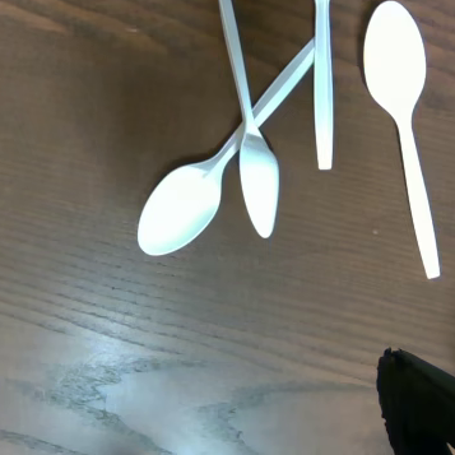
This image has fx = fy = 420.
(1) Tell the distance of the fingers tips to the spoon at pixel 394,42. Measure in cm. Round it. Reply in plain English.
Solution: The gap between the jaw tips and the spoon at pixel 394,42 is about 24 cm.
